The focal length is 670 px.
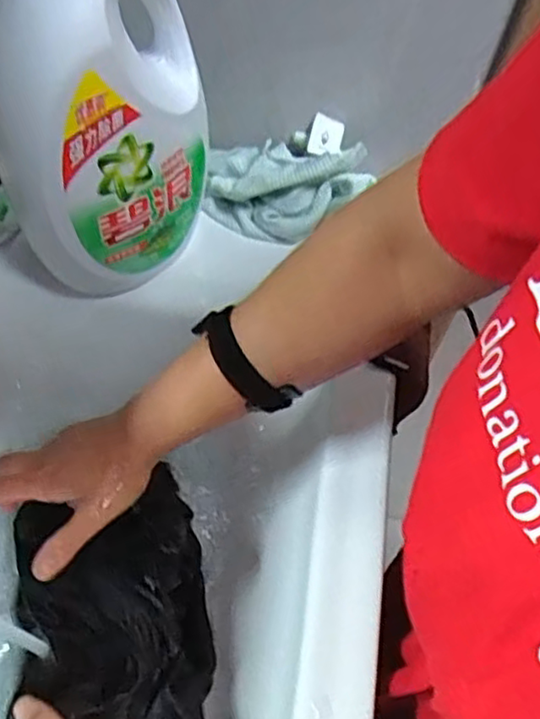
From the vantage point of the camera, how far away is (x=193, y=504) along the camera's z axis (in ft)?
1.93

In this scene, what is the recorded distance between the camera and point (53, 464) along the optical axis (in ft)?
1.54

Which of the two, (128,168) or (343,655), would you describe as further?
(128,168)

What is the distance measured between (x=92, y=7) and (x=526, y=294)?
34.5 cm

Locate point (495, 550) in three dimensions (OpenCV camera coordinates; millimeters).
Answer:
(80, 69, 237)

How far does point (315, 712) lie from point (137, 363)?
1.171ft

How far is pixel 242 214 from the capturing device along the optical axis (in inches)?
26.06

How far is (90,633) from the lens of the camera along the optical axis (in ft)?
1.44

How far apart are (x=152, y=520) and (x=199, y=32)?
1.458 feet

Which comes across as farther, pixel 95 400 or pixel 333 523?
pixel 95 400

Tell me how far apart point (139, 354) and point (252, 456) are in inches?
5.77

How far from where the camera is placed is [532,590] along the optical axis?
229 mm

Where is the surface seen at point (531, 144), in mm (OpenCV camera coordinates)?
(102, -82, 281)

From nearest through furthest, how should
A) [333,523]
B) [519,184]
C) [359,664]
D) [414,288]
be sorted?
1. [519,184]
2. [414,288]
3. [359,664]
4. [333,523]

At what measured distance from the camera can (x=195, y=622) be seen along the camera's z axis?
51.6 cm

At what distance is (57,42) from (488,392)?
37.1cm

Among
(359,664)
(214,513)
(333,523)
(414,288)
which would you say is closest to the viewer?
(414,288)

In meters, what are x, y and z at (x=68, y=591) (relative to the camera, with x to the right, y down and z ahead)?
(-0.145, 0.168, 0.457)

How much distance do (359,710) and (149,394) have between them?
9.92 inches

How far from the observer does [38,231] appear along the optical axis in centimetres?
56.7

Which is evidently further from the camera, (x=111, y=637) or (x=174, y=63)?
(x=174, y=63)

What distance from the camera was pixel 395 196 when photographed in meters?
0.37

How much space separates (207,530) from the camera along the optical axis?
0.59 metres
